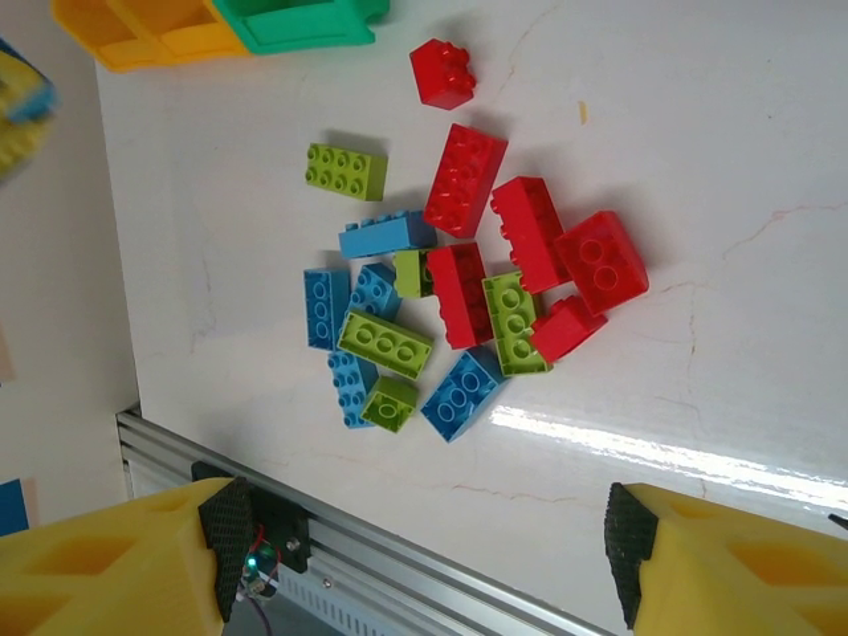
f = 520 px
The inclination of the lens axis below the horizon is 51°.
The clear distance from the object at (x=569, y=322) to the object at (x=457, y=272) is 1.4 inches.
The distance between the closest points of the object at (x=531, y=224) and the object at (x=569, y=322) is 0.3 inches.
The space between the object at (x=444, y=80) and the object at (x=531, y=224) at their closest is 2.5 inches.
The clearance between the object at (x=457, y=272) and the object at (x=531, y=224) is 1.4 inches.
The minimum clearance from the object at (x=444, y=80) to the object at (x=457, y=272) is 3.2 inches.
